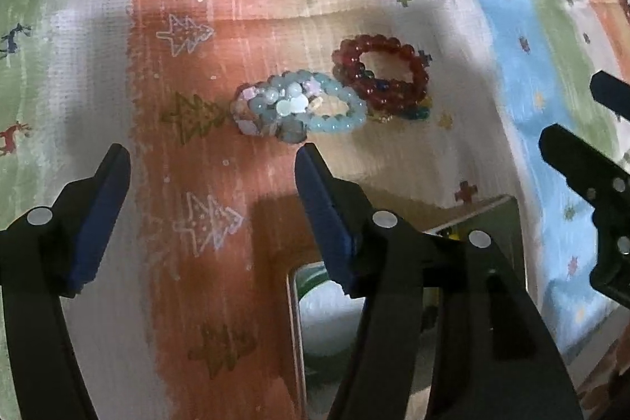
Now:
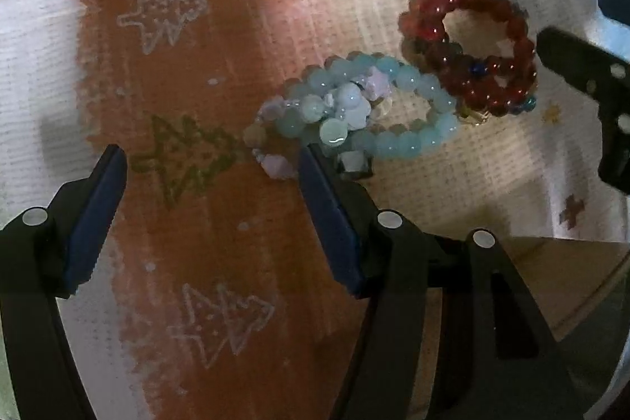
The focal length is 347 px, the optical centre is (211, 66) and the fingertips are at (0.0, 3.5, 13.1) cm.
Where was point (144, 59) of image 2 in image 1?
[172, 59]
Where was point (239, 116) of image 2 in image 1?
[227, 97]
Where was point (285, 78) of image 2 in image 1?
[257, 81]
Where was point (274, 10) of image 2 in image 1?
[254, 41]
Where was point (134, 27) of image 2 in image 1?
[166, 40]
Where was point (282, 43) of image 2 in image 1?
[257, 60]
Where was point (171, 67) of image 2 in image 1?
[188, 65]
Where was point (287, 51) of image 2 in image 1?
[259, 65]
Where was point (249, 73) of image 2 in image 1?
[235, 75]
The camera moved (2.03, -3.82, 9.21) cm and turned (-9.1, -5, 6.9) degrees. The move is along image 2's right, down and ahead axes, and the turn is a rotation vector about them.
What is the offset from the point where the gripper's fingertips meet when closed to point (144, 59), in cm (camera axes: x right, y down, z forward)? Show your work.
Match in image 1: (172, 59)
Lens distortion: small
Corrected for the turn = (172, 59) rotated by (9.1, 5, -6.9) degrees = (198, 7)
Disparity in x = 198 − 144 = 54 px
Pixels from centre = 198 − 211 = -13 px
Depth = (focal length × move right − pixels from centre × move ahead) ÷ disparity = (347 × 2.03 − (-13) × 9.21) ÷ 54 = (704.41 − (-119.73)) ÷ 54 = 824.14 ÷ 54 = 15.3 cm
Right of the camera = (x − centre x) × depth ÷ focal length = (144 − 211) × 15.3 ÷ 347 = -3.0 cm
Down from the camera = (y − centre y) × depth ÷ focal length = (59 − 66) × 15.3 ÷ 347 = -0.3 cm
From the fingertips = (right, down, depth) − fingertips = (-3.0, -0.3, 15.3) − (0.0, 3.5, 13.1) = (-3.0, -3.8, 2.2) cm
Between the fingers? no
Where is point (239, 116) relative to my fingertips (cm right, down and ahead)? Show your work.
Match in image 1: (227, 97)
Lens distortion: small
Corrected for the turn = (227, 97) rotated by (9.1, 5, -6.9) degrees = (258, 38)
Disparity in y = 38 − 116 = -78 px
Pixels from centre = 38 − 66 = -28 px
Depth = (focal length × move down − pixels from centre × move ahead) ÷ disparity = (347 × (-3.82) − (-28) × 9.21) ÷ (-78) = (-1325.54 − (-257.88)) ÷ (-78) = -1067.66 ÷ (-78) = 13.7 cm
Right of the camera = (x − centre x) × depth ÷ focal length = (239 − 211) × 13.7 ÷ 347 = 1.1 cm
Down from the camera = (y − centre y) × depth ÷ focal length = (116 − 66) × 13.7 ÷ 347 = 2.0 cm
From the fingertips = (right, down, depth) − fingertips = (1.1, 2.0, 13.7) − (0.0, 3.5, 13.1) = (1.1, -1.5, 0.6) cm
Between the fingers? maybe
